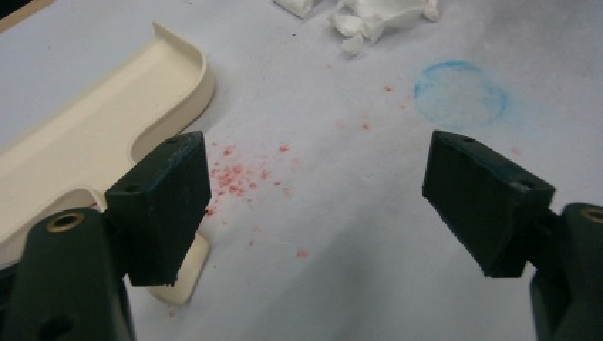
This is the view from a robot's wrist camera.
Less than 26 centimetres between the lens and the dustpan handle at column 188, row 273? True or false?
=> true
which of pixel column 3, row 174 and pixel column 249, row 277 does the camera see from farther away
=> pixel column 3, row 174
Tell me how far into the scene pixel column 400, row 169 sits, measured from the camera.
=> 14.9 centimetres
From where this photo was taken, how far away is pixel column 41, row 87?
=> 24.2 centimetres
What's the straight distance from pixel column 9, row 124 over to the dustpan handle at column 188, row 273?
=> 20.1 centimetres
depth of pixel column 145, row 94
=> 21.0 centimetres
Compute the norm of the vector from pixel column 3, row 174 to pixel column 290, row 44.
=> 20.4 centimetres
